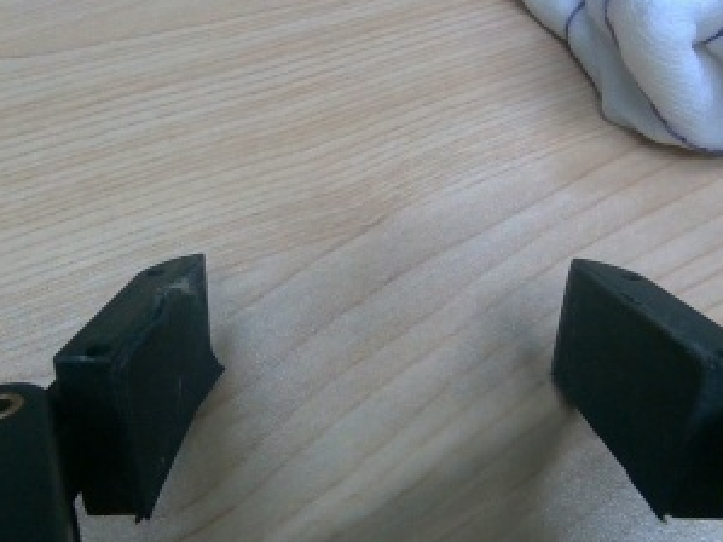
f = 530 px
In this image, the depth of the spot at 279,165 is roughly 12.6 cm.
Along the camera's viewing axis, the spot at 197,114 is 13.3 cm out.
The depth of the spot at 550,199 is 12.4 cm.
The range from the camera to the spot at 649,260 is 11.7 cm.
